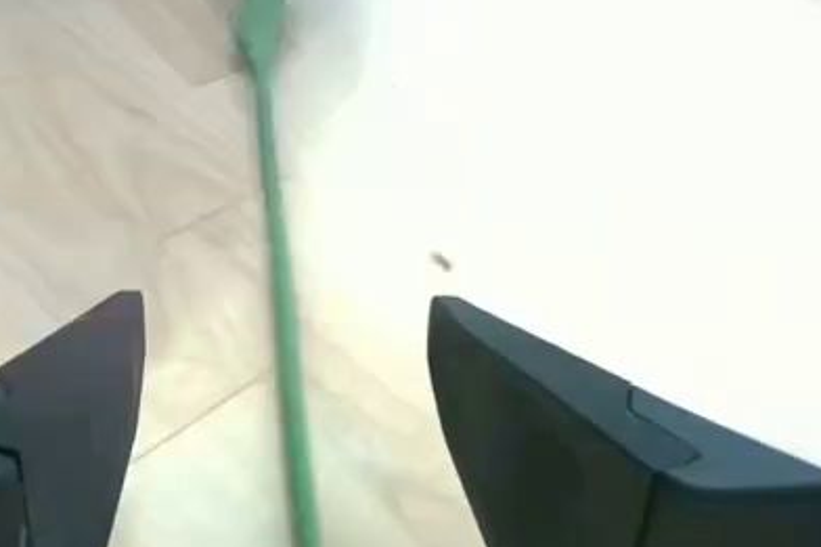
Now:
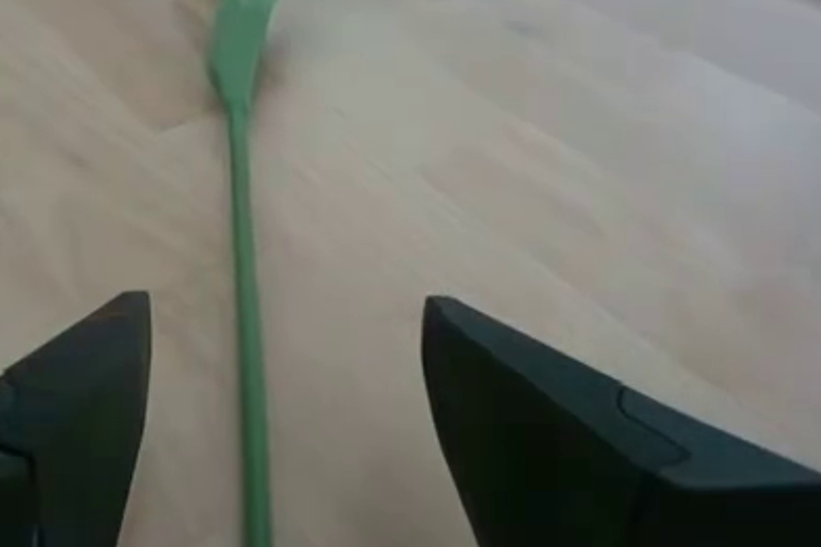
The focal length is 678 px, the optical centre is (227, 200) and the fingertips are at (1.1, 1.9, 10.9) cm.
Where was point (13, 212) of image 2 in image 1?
[85, 150]
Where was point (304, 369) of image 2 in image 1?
[336, 302]
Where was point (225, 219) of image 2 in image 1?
[255, 161]
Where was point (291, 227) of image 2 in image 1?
[309, 168]
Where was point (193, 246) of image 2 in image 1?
[232, 179]
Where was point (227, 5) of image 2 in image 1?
out of view
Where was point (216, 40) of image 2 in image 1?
[243, 10]
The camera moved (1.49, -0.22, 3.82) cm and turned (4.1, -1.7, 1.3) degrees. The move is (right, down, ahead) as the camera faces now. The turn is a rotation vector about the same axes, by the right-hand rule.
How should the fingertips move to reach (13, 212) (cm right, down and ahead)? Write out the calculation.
Same point in image 1: (85, 150)
Lens distortion: small
Corrected for the turn = (85, 150) rotated by (-4.1, 1.7, -1.3) degrees = (106, 202)
Parallax in x = 106 − 13 = 93 px
Pixels from centre = 106 − 227 = -121 px
Depth = (focal length × move right − pixels from centre × move ahead) ÷ parallax = (678 × 1.49 − (-121) × 3.82) ÷ 93 = (1010.22 − (-462.22)) ÷ 93 = 1472.44 ÷ 93 = 15.8 cm
Right of the camera = (x − centre x) × depth ÷ focal length = (13 − 227) × 15.8 ÷ 678 = -5.0 cm
Down from the camera = (y − centre y) × depth ÷ focal length = (212 − 200) × 15.8 ÷ 678 = 0.3 cm
Offset = (right, down, depth) − fingertips = (-5.0, 0.3, 15.8) − (1.1, 1.9, 10.9) = (-6.1, -1.6, 4.9) cm
Between the fingers? no
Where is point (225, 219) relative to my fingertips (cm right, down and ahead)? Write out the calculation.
Same point in image 1: (255, 161)
Lens distortion: small
Corrected for the turn = (255, 161) rotated by (-4.1, 1.7, -1.3) degrees = (275, 209)
Parallax in x = 275 − 225 = 50 px
Pixels from centre = 275 − 227 = 48 px
Depth = (focal length × move right − pixels from centre × move ahead) ÷ parallax = (678 × 1.49 − 48 × 3.82) ÷ 50 = (1010.22 − 183.36) ÷ 50 = 826.86 ÷ 50 = 16.5 cm
Right of the camera = (x − centre x) × depth ÷ focal length = (225 − 227) × 16.5 ÷ 678 = 0.0 cm
Down from the camera = (y − centre y) × depth ÷ focal length = (219 − 200) × 16.5 ÷ 678 = 0.5 cm
Offset = (right, down, depth) − fingertips = (0.0, 0.5, 16.5) − (1.1, 1.9, 10.9) = (-1.1, -1.4, 5.6) cm
Between the fingers? no
